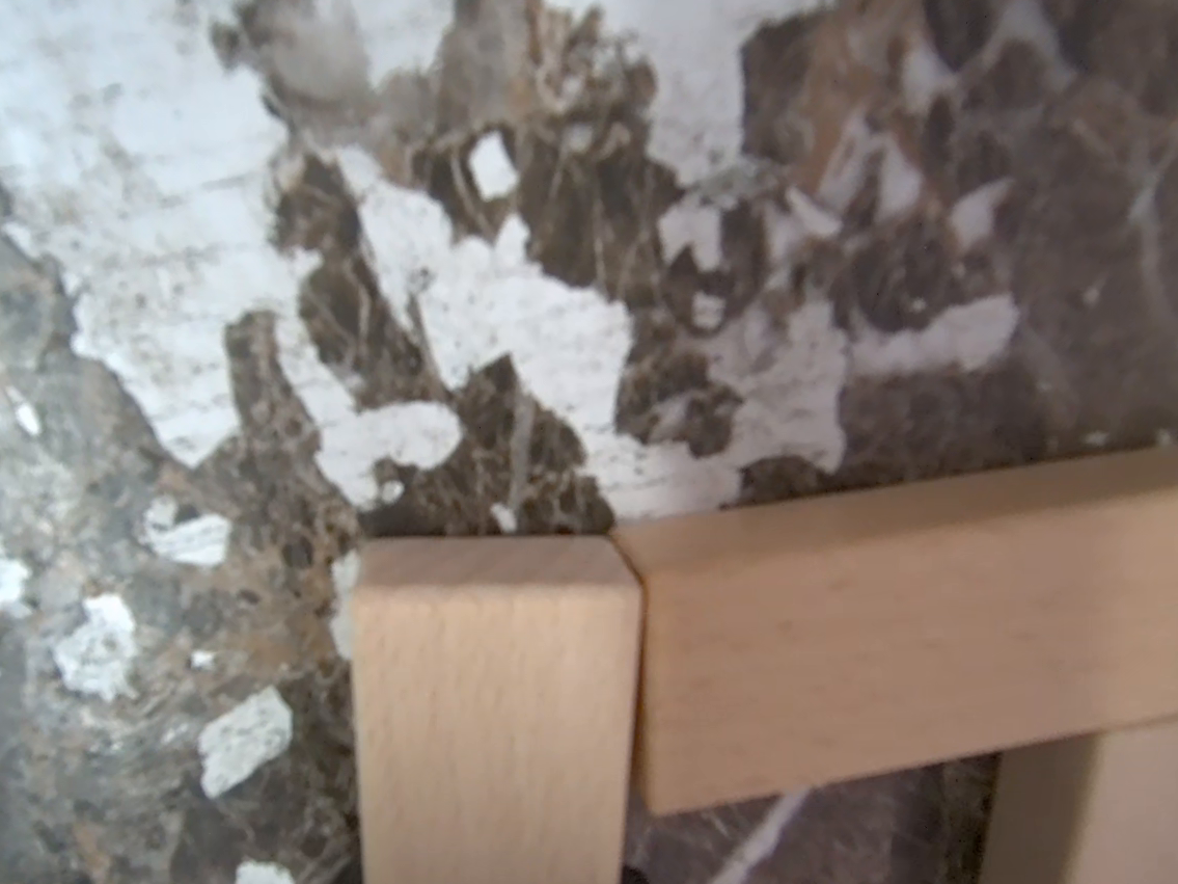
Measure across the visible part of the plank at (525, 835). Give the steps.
Actual span ~ 2.8 cm
Edges: (361, 835), (622, 835)
Span in pixels = 622 - 361 = 261 px
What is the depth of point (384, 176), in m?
0.07
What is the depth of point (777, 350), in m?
0.08
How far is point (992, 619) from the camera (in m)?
0.08
